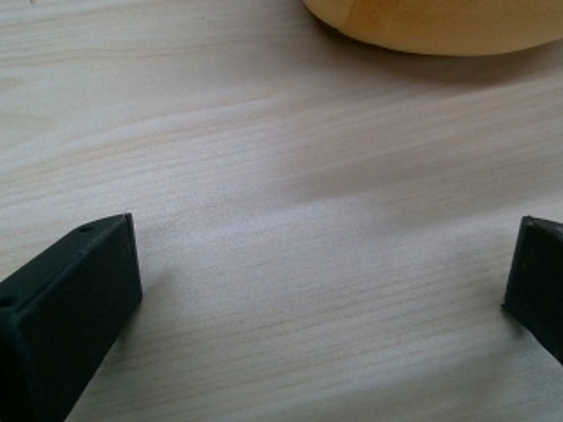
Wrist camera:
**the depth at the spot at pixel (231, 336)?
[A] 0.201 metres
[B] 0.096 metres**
B

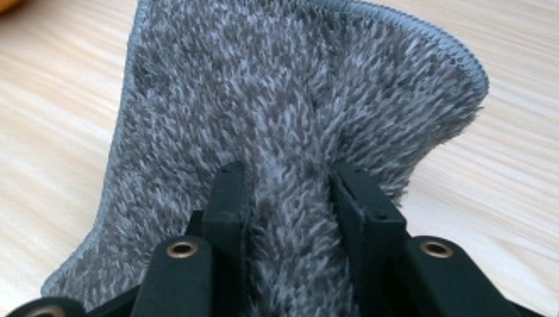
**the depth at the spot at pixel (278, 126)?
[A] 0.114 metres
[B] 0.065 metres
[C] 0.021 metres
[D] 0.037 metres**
A

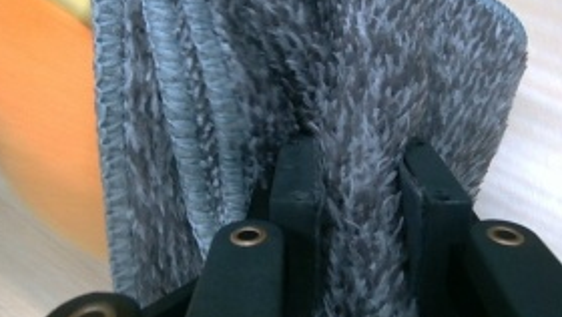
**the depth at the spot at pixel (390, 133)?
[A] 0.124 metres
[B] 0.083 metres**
B

